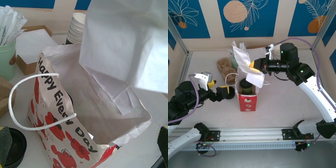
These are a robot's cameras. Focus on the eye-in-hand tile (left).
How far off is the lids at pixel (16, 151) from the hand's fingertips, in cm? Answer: 32.6 cm
